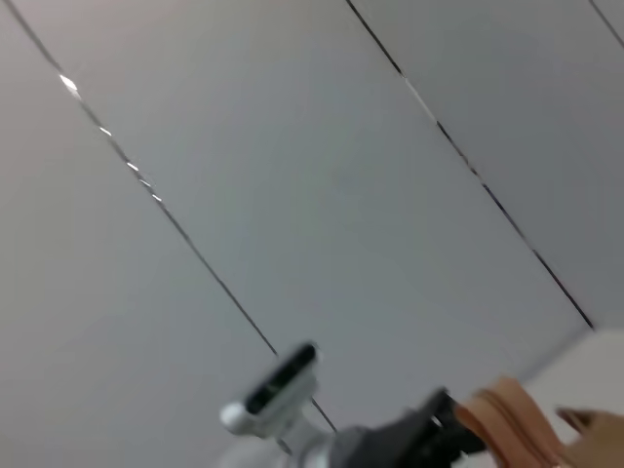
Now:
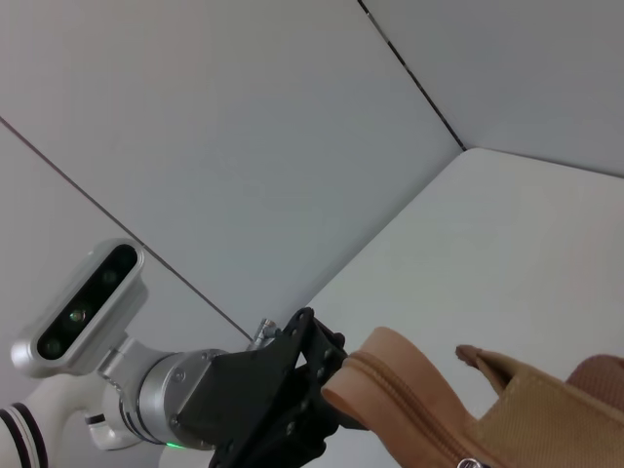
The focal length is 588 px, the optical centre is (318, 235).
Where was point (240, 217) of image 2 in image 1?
[381, 371]
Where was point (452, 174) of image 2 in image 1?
[583, 351]
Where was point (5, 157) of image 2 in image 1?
[209, 301]
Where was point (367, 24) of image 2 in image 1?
[500, 218]
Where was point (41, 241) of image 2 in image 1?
[221, 371]
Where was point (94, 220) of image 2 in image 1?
[263, 359]
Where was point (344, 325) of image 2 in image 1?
out of view
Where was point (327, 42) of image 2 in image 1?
[465, 230]
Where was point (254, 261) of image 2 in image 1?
[391, 414]
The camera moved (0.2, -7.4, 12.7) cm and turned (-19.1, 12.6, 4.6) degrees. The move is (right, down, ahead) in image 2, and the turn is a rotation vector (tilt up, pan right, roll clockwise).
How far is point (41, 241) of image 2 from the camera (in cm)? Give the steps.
Match in image 1: (221, 371)
Lens distortion: small
Without the rotation = (221, 371) rotated by (19.1, -12.6, -4.6) degrees = (88, 187)
Parallax in y = 187 − 241 = -54 px
Pixels from centre = 187 − 235 = -48 px
Depth = (focal length × move down − pixels from centre × move ahead) / parallax = (588 × (-7.4) − (-48) × 12.7) / (-54) = (-4351.2 − (-609.6)) / (-54) = -3741.6 / (-54) = 69.3 cm
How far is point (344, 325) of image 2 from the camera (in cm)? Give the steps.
Match in image 1: out of view, so can't triangulate
Depth ≈ 70.9 cm
